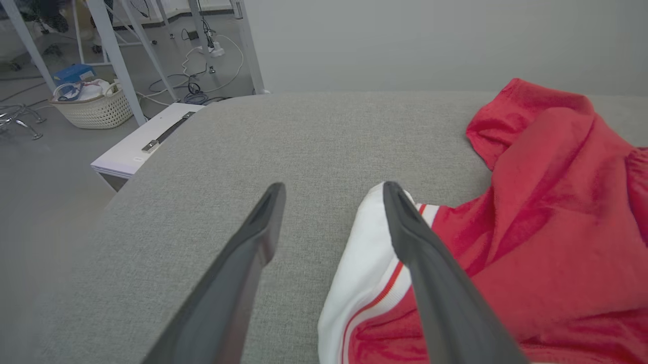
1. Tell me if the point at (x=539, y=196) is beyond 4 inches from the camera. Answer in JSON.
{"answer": true}
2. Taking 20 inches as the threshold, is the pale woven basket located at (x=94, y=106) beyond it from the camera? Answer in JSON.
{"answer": true}
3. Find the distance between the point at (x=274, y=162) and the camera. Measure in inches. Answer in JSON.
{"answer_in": 11.1}
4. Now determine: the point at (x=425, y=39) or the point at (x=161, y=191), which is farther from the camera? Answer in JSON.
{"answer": "point at (x=425, y=39)"}
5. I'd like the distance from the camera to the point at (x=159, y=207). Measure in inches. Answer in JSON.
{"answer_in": 10.2}
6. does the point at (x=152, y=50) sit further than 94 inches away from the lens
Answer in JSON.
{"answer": false}
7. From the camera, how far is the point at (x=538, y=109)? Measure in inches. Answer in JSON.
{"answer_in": 10.8}
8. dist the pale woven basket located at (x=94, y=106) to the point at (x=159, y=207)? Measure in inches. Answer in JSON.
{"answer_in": 44.5}
